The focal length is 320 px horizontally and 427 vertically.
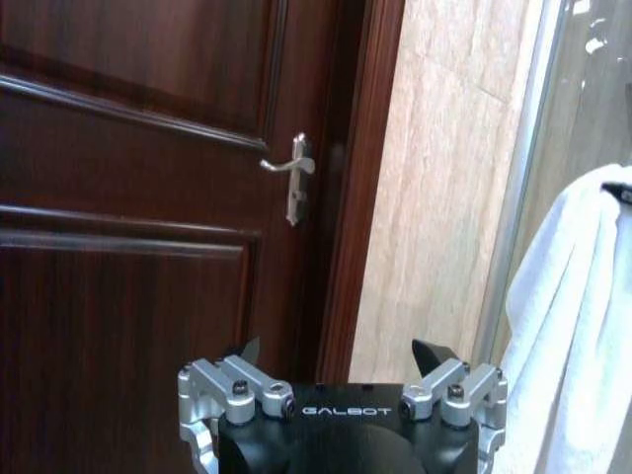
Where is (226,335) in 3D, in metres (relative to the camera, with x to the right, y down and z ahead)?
(-0.198, 0.150, 0.683)

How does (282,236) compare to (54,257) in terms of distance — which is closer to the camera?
(54,257)

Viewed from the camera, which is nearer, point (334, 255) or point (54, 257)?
point (54, 257)

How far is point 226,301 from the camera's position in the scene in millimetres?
670

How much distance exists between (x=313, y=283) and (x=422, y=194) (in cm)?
30.0

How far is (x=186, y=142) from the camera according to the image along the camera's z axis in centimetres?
57.7

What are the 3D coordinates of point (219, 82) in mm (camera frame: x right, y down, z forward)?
(-182, -217, 587)

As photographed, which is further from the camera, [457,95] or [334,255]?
[457,95]

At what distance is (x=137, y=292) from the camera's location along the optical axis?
583 mm

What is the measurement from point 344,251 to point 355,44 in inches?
12.17

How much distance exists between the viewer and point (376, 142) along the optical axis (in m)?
0.64

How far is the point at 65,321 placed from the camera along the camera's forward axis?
21.16 inches

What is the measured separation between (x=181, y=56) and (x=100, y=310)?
358mm

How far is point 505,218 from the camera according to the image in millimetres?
927

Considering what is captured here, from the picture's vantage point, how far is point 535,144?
34.96 inches

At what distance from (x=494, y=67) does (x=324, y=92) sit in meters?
0.46

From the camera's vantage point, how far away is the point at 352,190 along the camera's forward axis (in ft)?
2.10

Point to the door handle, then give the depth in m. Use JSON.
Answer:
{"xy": [293, 178], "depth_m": 0.691}
